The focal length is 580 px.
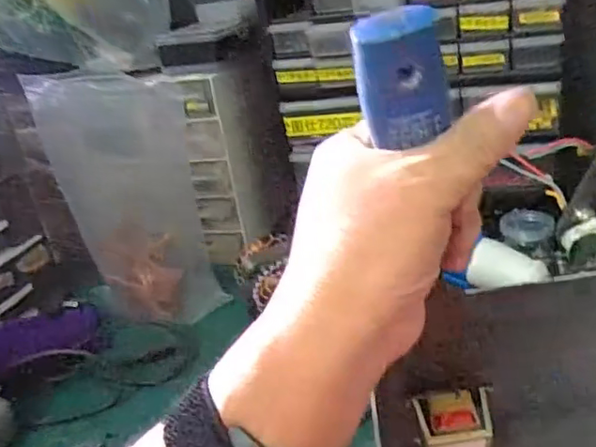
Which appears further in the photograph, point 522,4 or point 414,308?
point 522,4

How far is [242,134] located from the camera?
818 millimetres

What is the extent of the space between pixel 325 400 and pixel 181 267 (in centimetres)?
59.3

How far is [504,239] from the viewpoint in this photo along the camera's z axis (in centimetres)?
71.8

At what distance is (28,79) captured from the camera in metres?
0.677

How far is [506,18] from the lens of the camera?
650mm

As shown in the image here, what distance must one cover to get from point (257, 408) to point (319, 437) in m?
0.022

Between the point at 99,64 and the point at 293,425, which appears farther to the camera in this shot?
the point at 99,64

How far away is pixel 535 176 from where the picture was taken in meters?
0.701

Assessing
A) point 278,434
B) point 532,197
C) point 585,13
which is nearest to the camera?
point 278,434

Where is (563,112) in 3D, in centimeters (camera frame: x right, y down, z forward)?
(31.7, -13.3, 67.7)

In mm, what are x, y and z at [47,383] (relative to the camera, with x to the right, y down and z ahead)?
(-257, 165, 609)

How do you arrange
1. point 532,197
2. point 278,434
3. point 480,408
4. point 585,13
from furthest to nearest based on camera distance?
1. point 532,197
2. point 585,13
3. point 480,408
4. point 278,434

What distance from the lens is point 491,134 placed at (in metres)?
0.204

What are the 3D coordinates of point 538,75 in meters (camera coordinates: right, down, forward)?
(0.282, -0.173, 0.667)

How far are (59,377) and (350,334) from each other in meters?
0.520

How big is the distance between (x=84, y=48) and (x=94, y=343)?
37.2 cm

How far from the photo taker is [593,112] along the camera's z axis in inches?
26.18

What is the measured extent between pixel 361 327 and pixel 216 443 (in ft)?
0.194

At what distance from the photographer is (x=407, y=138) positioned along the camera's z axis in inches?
8.22

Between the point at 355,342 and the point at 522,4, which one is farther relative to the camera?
the point at 522,4

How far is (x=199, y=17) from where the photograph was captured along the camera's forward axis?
2.626 ft
